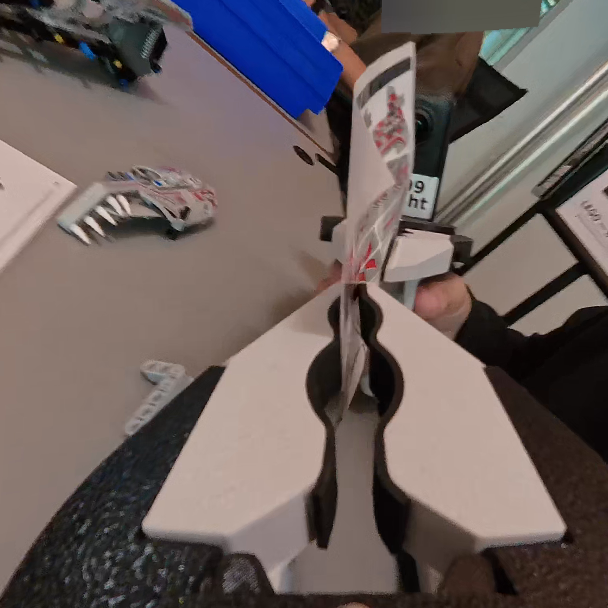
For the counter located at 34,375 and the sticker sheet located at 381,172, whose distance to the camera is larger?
The farther one is the counter.
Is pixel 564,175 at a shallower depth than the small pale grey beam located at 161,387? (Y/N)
N
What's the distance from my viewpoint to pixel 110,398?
20.9 centimeters from the camera.
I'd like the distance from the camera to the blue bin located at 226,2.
Its depth is about 58.2 centimeters.
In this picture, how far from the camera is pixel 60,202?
The depth is 26.7 centimeters.
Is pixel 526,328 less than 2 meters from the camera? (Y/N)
N
